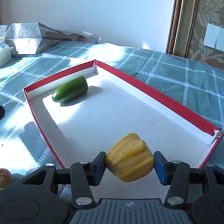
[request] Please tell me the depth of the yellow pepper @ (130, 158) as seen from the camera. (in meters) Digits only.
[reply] 0.123
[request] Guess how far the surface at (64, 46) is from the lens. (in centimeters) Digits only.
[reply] 54.2
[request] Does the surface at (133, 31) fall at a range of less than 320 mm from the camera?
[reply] no
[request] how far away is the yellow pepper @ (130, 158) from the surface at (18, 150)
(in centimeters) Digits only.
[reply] 19.4
